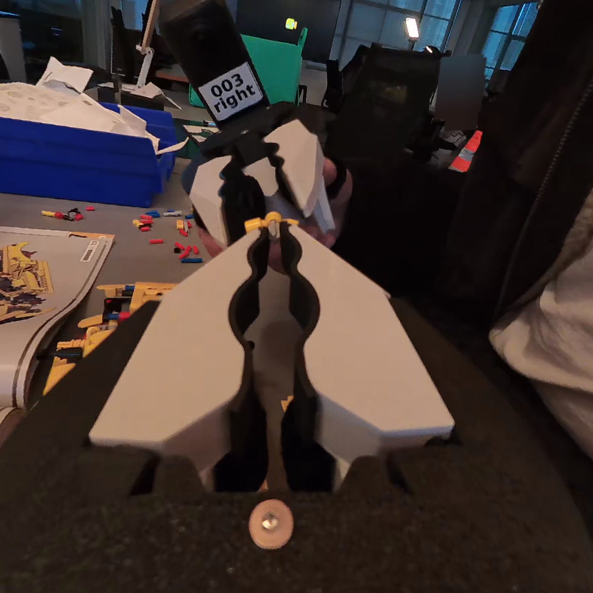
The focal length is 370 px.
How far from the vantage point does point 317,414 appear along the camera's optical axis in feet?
0.241

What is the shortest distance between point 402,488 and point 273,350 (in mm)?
271

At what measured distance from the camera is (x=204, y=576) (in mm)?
48

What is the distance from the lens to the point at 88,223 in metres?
0.451

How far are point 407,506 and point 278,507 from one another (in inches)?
0.70

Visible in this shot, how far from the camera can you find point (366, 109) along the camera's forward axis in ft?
4.445

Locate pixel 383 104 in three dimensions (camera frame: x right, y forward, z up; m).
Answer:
(0.310, 1.303, 0.700)

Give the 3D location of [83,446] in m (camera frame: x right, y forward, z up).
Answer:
(-0.036, 0.064, -0.024)

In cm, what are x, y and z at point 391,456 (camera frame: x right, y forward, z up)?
(1.5, 6.6, -2.6)

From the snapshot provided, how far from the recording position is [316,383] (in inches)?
2.99

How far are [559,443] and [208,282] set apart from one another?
0.295 meters

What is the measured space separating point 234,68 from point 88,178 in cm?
33.4

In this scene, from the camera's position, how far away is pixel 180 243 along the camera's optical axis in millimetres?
453

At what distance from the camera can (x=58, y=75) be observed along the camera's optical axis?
1.814ft

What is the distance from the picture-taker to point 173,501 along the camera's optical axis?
54 millimetres

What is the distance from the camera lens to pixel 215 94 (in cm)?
25.2

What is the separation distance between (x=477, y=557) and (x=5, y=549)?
6.2 cm
